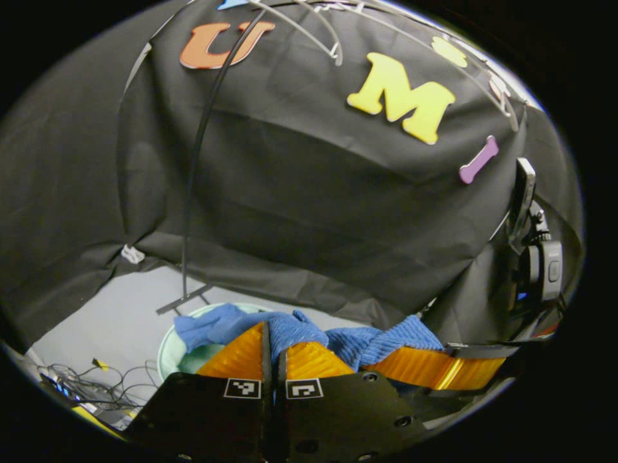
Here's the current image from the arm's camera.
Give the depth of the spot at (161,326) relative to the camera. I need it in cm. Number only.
62.3

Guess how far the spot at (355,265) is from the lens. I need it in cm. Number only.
86.0

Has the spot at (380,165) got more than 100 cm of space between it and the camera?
No

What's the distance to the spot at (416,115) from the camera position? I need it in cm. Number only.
48.1

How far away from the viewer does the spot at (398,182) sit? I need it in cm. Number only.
62.3

